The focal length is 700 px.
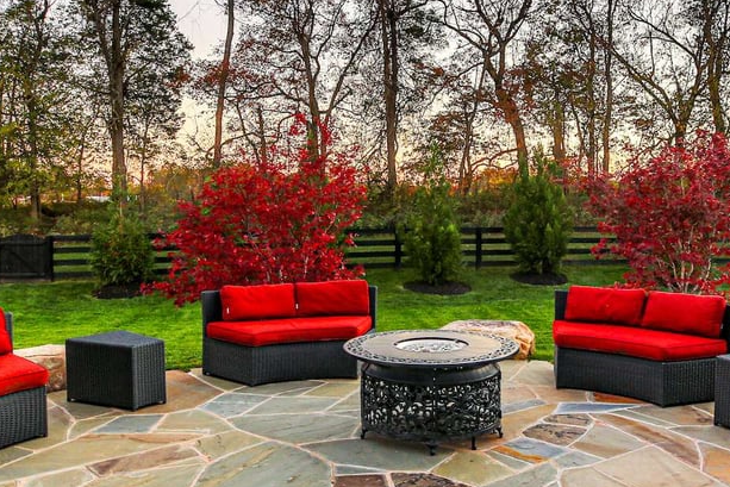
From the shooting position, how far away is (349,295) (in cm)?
645

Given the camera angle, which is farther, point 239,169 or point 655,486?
point 239,169

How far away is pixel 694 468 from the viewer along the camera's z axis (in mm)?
3874

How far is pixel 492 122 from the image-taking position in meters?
15.6

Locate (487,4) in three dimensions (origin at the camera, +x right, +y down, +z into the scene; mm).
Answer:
(2876, -5564, 15671)

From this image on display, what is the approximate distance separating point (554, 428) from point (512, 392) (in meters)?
0.91

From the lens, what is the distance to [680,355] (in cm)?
495

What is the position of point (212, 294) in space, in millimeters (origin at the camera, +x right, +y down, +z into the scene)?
(-1316, 438, 6353)

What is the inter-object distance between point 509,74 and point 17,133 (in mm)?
11027

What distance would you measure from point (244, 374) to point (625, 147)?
571cm

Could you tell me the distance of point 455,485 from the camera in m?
3.77

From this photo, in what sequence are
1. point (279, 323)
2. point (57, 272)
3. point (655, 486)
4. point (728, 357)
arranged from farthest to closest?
point (57, 272), point (279, 323), point (728, 357), point (655, 486)

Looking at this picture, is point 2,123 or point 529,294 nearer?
point 529,294

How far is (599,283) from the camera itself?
1207 centimetres

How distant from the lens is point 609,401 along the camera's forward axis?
5211 mm

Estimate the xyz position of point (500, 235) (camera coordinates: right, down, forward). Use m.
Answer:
(2.72, -0.18, 13.56)

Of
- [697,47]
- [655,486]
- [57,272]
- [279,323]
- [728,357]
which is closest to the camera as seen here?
[655,486]

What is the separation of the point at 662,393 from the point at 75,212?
15.0 metres

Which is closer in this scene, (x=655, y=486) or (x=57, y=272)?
(x=655, y=486)

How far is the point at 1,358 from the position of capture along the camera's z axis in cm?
497

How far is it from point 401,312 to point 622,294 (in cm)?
474

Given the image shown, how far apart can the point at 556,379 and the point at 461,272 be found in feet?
22.4

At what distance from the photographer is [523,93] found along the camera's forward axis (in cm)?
1542
